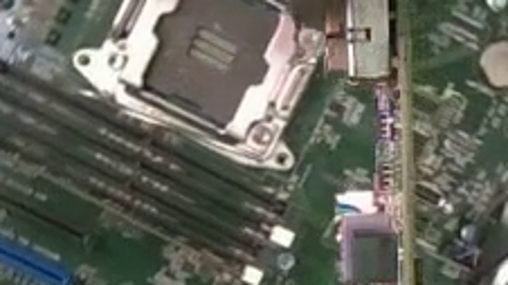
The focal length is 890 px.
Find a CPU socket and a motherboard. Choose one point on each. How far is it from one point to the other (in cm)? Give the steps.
CPU socket: at (205, 57), depth ≈ 37.6 cm
Motherboard: at (34, 281), depth ≈ 38.0 cm
Offset in the image plane ≈ 12.1 cm
Depth offset = 38.0 − 37.6 = 0.4 cm
Total distance = √(offset in the image plane² + depth offset²) = √(12.1² + 0.4²) = 12.1 cm
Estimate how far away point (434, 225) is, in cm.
38.5
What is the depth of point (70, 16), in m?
0.374
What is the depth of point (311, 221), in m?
0.382
